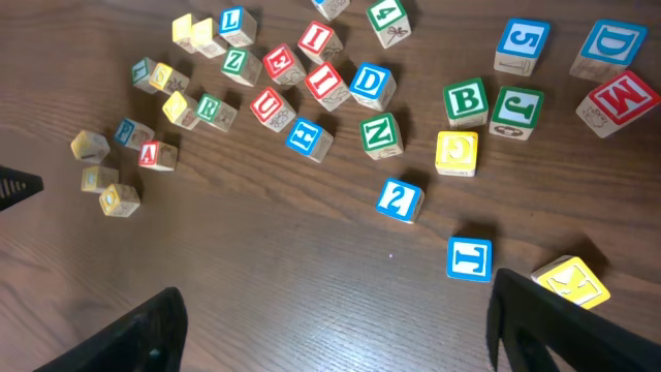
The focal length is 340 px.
Question: Which way do you shift the gripper sideways to widen the gap between it and the blue-faced cube at (469,251)?
Answer: left

Question: Hey, are your fingertips off to the left of the blue-edged cube at (403,195)?
Answer: yes

Question: State which way the yellow cube at (458,143) must move sideways for it to be horizontally centred in the photo.
Answer: left

Question: Picture-wise, does getting the blue-edged cube at (403,195) to the blue-faced cube at (469,251) require moving it down or up?
Answer: down

